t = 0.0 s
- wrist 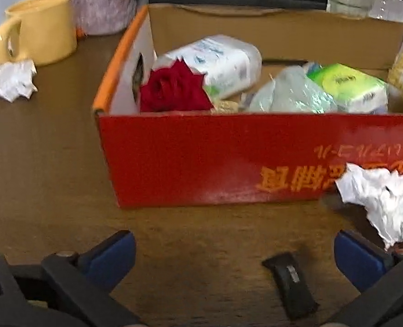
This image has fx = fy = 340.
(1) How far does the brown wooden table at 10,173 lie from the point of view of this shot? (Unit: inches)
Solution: Maybe 9.6 in.
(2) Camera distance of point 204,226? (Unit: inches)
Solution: Roughly 8.1 in.
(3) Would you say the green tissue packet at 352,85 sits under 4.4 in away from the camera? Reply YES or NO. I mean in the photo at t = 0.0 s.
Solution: NO.
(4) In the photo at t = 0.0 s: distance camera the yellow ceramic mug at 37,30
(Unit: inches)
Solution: Close to 14.7 in.
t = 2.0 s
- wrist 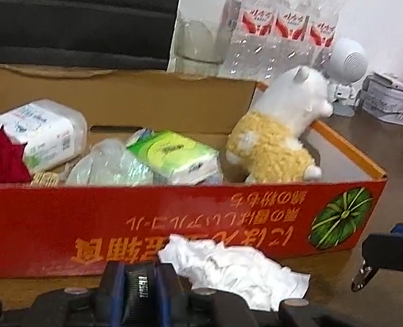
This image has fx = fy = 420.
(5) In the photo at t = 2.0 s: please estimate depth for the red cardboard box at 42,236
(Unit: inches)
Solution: 8.8 in, roughly.
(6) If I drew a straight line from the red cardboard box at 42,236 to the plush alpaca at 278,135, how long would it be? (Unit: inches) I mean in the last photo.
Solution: That's roughly 9.2 in.
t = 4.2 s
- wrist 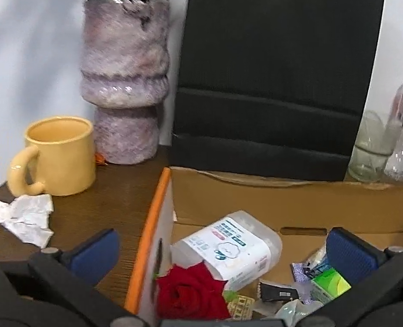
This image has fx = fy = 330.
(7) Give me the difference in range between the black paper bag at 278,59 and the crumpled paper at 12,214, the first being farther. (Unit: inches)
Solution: 2.7 in, approximately.
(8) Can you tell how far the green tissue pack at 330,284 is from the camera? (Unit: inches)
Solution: Maybe 9.8 in.
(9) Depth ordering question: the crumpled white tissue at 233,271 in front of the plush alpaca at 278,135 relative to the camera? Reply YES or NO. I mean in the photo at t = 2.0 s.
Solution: YES.
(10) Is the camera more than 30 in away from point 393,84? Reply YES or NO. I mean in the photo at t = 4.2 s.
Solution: NO.
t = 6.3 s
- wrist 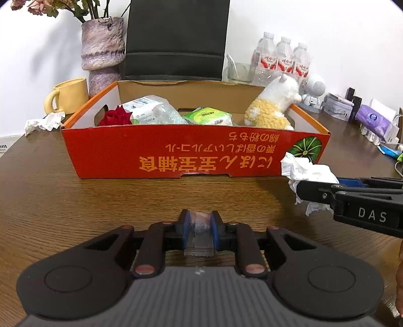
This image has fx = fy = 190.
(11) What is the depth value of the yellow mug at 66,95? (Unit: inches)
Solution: The yellow mug at 66,95 sits about 13.8 in away.
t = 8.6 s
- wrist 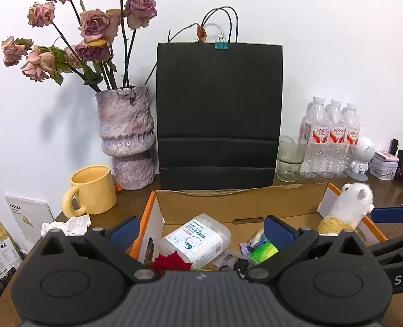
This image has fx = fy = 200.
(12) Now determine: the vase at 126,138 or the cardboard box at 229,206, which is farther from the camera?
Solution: I'd go with the vase.
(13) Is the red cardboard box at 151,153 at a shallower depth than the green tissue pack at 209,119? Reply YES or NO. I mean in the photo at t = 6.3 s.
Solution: YES.
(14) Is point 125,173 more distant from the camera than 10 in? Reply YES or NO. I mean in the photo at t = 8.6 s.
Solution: YES.
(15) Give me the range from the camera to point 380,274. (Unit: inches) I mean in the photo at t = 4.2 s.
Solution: I'd estimate 3.0 in.
